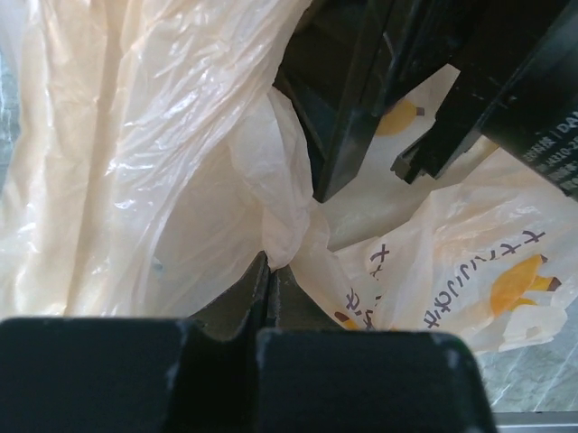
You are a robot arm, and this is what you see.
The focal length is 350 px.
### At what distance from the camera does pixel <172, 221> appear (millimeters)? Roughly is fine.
Approximately 188 mm.

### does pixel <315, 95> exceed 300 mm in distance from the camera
No.

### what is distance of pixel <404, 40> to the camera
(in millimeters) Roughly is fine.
Approximately 71 mm.

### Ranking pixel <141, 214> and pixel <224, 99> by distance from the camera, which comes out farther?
Pixel <141, 214>.

